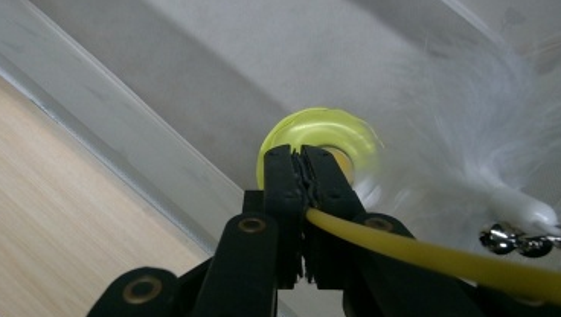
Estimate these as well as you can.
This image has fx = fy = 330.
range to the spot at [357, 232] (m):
0.07
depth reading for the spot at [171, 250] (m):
0.34
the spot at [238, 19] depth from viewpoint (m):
0.33
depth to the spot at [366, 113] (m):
0.33
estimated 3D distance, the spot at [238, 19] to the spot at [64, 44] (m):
0.18
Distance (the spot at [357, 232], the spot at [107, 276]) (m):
0.35
